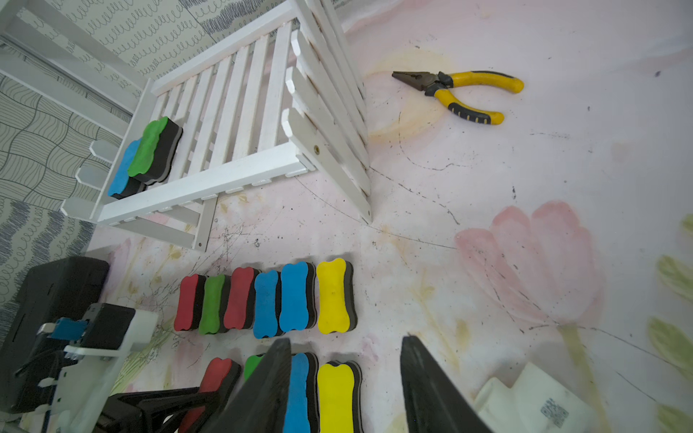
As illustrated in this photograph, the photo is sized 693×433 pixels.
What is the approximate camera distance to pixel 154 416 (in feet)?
0.663

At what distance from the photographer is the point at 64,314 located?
1.419ft

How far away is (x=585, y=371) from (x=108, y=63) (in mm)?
579

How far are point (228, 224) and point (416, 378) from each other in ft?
1.277

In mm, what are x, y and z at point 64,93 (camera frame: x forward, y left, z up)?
(270, 311, 123)

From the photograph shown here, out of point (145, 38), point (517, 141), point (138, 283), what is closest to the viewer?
point (517, 141)

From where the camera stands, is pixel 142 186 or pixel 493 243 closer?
pixel 493 243

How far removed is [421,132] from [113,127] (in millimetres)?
393

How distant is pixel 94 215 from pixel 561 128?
50.6cm

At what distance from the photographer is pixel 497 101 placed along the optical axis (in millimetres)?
277

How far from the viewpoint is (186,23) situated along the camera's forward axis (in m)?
0.542

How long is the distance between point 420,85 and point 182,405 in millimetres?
418

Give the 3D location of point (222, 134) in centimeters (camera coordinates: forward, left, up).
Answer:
(24.6, 12.2, 7.3)

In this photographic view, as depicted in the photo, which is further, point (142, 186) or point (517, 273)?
point (142, 186)

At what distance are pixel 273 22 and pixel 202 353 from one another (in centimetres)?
40.0

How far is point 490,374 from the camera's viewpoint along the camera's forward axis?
0.199 m

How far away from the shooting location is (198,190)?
0.213m

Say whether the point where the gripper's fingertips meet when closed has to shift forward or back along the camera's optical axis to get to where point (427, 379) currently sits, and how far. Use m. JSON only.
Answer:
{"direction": "back", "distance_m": 0.027}

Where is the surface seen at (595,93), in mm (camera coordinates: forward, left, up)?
(238, -249, 108)

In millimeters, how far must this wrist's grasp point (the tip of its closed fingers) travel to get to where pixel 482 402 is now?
153

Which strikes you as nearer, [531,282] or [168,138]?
[531,282]

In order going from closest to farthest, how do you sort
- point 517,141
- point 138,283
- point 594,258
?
point 594,258 → point 517,141 → point 138,283

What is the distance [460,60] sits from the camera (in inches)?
12.55

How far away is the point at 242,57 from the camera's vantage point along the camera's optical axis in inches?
11.33

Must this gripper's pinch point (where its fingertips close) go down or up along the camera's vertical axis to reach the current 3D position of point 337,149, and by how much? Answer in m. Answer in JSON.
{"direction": "up", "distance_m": 0.103}

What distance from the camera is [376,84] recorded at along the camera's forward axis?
366mm

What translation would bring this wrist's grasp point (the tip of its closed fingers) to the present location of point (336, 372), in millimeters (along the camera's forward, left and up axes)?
(136, 7, -93)
